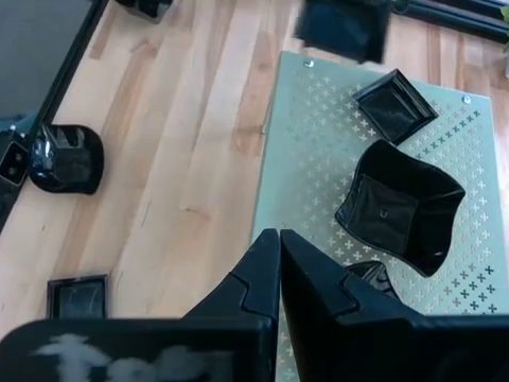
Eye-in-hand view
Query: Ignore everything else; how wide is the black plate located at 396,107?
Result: roughly 6.0 cm
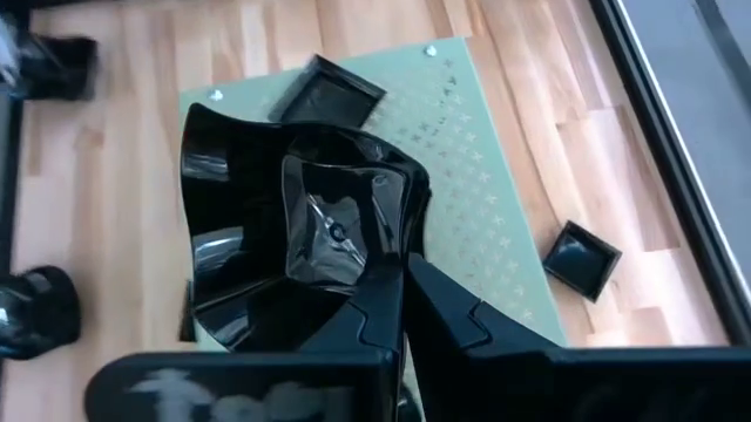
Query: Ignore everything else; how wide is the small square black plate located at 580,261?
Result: roughly 6.2 cm
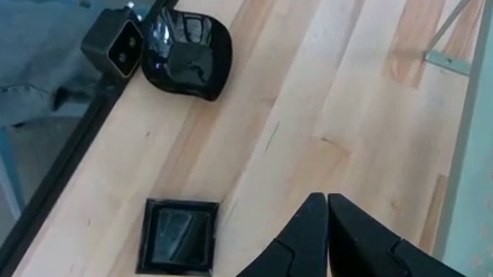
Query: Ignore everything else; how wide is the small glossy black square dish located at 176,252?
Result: roughly 6.0 cm
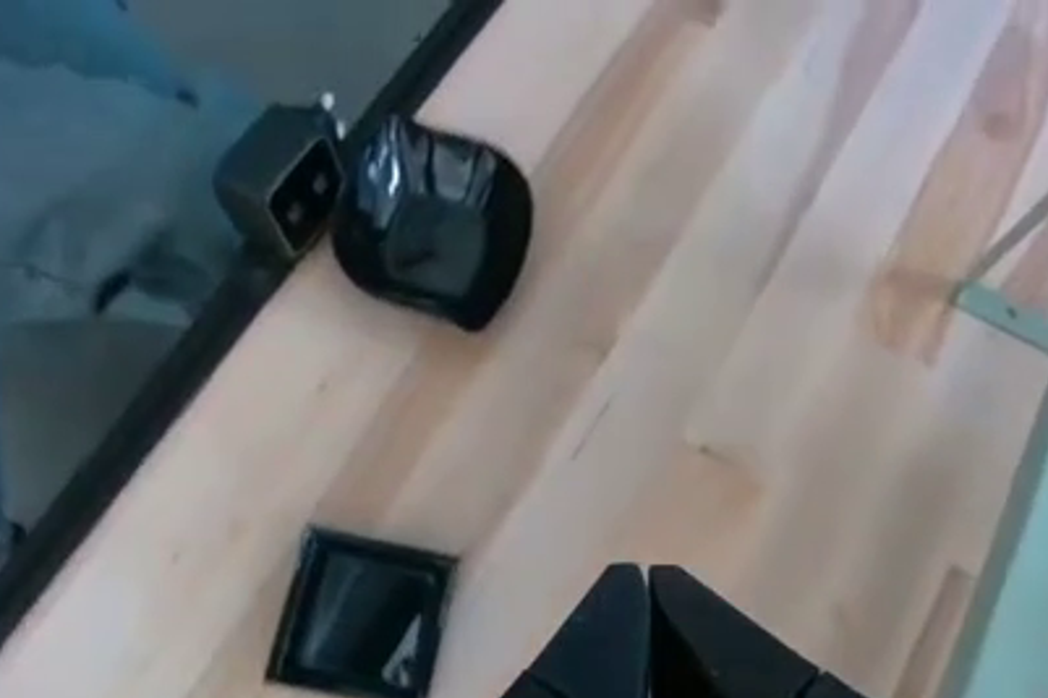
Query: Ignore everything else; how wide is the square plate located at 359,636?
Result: roughly 5.9 cm
